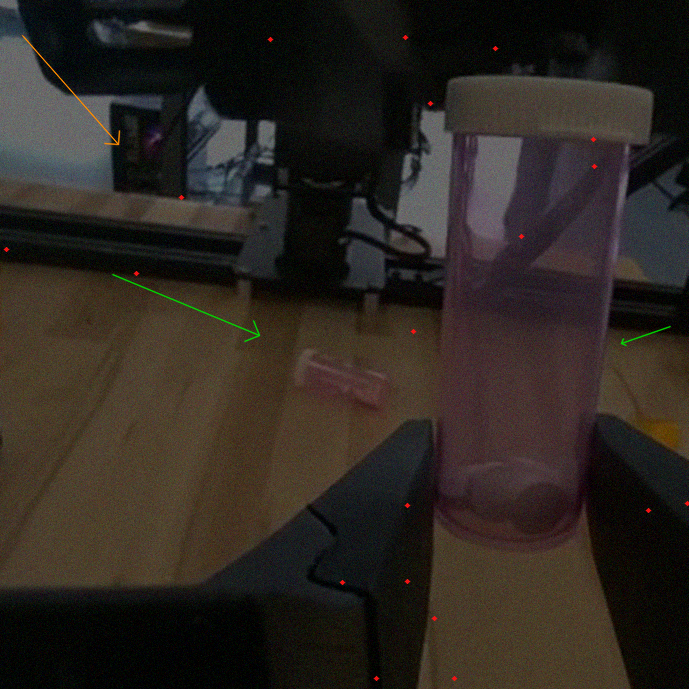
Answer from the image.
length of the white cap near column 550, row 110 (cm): 2.4
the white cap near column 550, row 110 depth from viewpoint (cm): 8.2
